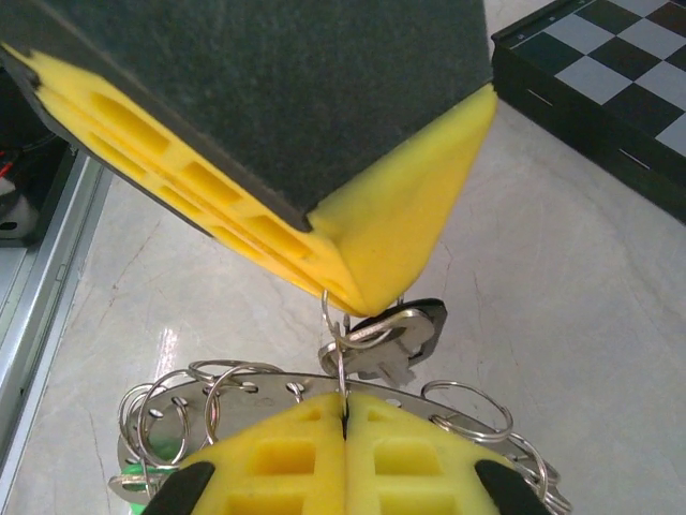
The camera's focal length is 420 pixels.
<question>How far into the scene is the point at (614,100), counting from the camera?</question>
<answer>29.0 centimeters</answer>
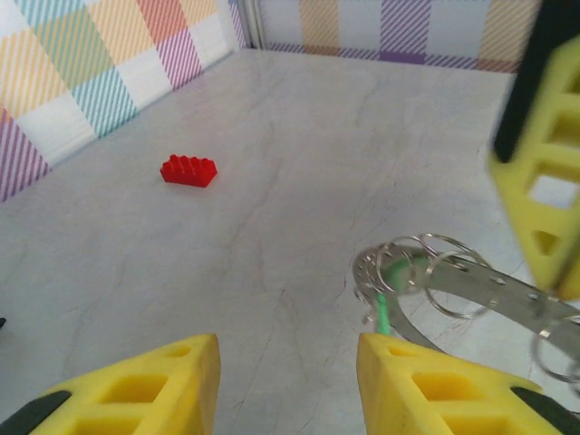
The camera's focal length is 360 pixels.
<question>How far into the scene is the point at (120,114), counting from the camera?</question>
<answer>60.7 centimeters</answer>
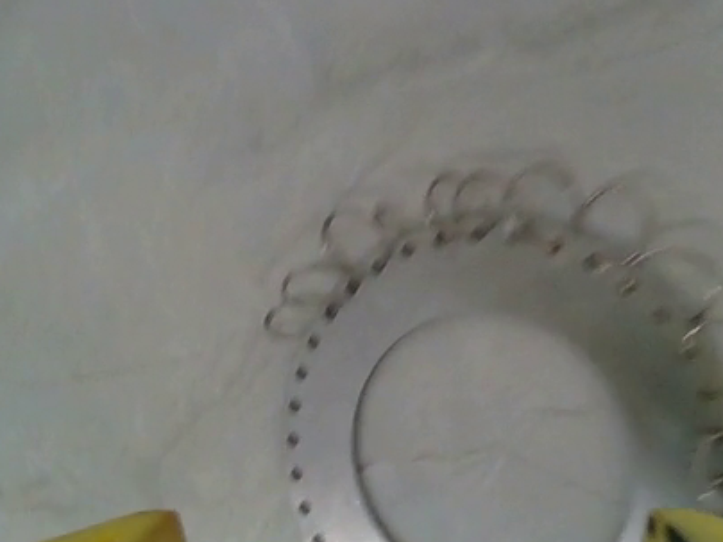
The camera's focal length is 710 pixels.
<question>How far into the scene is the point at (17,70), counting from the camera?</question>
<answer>30.0 centimeters</answer>
